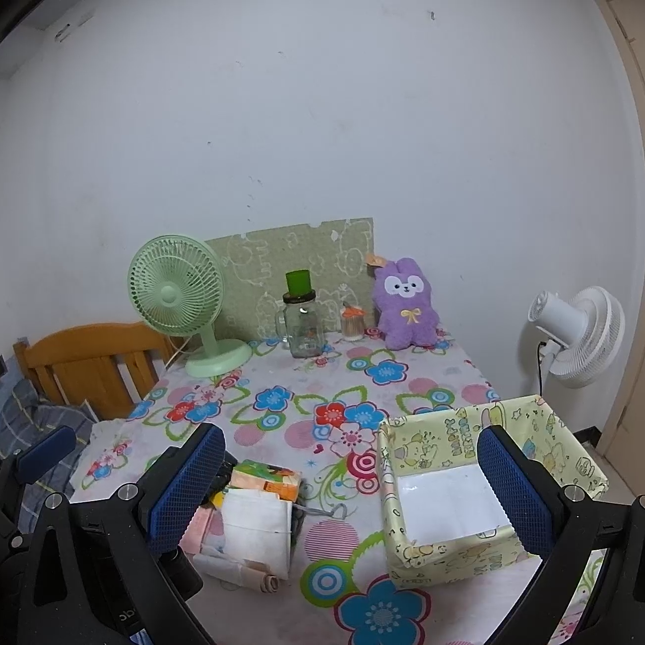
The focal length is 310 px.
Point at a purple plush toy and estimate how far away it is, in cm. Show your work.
Position in the image: (401, 294)
Edges: (379, 309), (430, 299)
Span in pixels = √((430 − 379)² + (309 − 299)²) = 52 px
True span ≈ 11.8 cm
Depth = focal length × true span / span in pixels = 310 × 11.8 / 52 = 70.3 cm
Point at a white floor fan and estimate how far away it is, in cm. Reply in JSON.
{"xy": [585, 328], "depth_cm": 61.6}
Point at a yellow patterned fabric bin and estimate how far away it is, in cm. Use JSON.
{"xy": [439, 439], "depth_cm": 31.2}
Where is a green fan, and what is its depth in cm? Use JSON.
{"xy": [174, 278], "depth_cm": 49.9}
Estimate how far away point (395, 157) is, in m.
0.640
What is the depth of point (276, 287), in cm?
75.6
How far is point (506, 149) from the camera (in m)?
0.627
